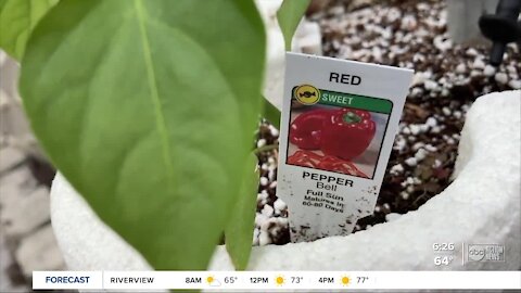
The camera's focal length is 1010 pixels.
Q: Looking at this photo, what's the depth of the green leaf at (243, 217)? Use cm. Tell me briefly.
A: 36 cm, roughly.
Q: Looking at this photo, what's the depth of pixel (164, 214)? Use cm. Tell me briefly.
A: 29 cm, roughly.
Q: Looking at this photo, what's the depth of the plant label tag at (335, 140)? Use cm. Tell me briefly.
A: 38 cm, roughly.
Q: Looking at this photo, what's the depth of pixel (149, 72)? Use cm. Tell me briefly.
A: 30 cm, roughly.
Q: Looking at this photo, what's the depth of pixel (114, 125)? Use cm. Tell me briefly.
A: 29 cm, roughly.
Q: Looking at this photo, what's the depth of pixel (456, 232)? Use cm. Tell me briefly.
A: 37 cm, roughly.
